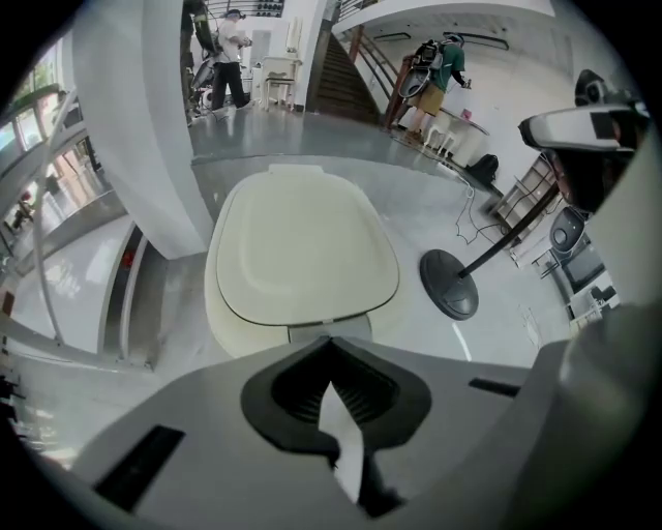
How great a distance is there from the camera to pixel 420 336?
496mm

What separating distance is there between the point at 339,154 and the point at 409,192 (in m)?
0.551

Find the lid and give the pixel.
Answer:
[301, 255]

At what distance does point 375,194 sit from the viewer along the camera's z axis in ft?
2.751

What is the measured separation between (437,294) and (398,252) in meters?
0.272

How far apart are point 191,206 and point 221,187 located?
15.0 centimetres

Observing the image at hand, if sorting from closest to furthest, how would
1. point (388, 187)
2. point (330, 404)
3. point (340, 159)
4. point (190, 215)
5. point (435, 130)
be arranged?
point (330, 404)
point (190, 215)
point (340, 159)
point (388, 187)
point (435, 130)

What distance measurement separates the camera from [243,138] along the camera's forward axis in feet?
1.986

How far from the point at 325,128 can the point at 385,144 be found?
1.652 ft

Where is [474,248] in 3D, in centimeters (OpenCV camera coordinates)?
(113.8, -8.9, 96.6)

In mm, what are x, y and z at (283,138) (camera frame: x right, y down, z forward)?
(-242, -633, 662)

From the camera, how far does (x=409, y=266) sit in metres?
0.696

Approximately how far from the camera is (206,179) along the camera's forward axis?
0.460 meters

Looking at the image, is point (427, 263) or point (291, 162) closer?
point (291, 162)

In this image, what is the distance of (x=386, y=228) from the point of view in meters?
0.837

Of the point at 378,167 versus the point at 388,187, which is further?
the point at 388,187

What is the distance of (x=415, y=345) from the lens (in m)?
0.475

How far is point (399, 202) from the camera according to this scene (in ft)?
3.141
